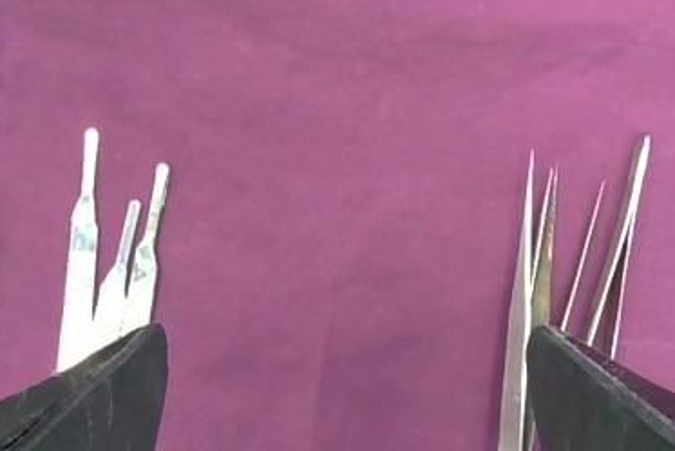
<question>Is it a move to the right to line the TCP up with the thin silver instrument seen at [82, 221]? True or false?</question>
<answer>false</answer>
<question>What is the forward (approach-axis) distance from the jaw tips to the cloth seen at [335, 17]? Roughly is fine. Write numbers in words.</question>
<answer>thirteen centimetres</answer>
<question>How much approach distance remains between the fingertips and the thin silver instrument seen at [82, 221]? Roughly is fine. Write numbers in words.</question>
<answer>eight centimetres</answer>
